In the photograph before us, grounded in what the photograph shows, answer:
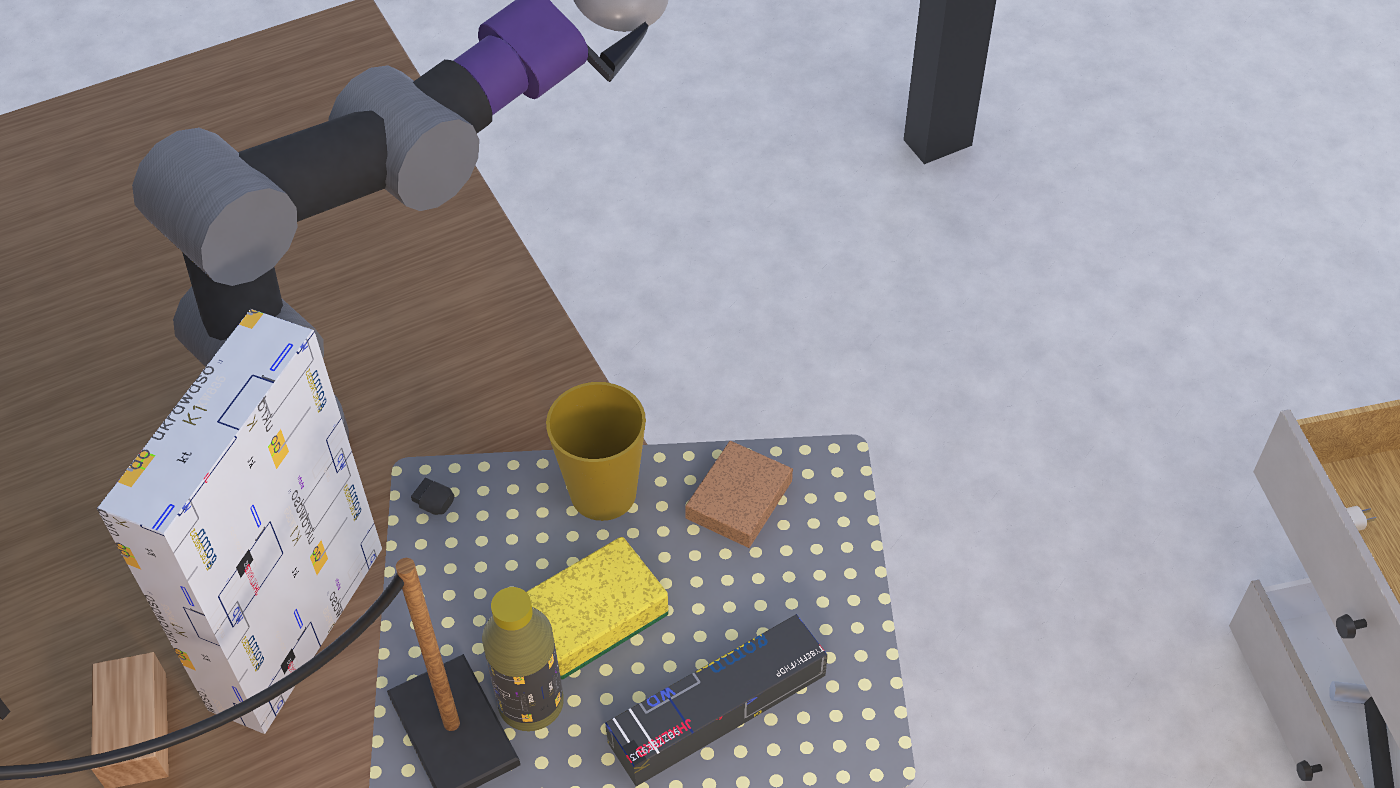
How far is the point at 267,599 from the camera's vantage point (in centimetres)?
126.2

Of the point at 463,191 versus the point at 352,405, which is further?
the point at 463,191

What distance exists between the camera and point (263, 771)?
1312mm

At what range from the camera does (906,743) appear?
132.0cm

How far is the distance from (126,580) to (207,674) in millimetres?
195

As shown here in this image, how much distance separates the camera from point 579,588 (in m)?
1.371

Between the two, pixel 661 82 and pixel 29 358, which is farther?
pixel 661 82

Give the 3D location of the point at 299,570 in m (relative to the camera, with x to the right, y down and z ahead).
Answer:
(-0.318, 0.140, 1.298)

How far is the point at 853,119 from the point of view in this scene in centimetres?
304.1

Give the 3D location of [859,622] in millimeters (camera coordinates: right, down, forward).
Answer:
(136, 194, 1388)

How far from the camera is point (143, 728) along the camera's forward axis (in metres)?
1.293

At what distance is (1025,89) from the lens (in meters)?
3.086

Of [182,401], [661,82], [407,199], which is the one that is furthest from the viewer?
[661,82]

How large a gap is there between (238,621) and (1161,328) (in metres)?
1.891

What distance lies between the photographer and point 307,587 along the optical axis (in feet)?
4.334

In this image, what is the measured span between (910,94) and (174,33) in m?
1.451

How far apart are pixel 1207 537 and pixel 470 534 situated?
1421mm
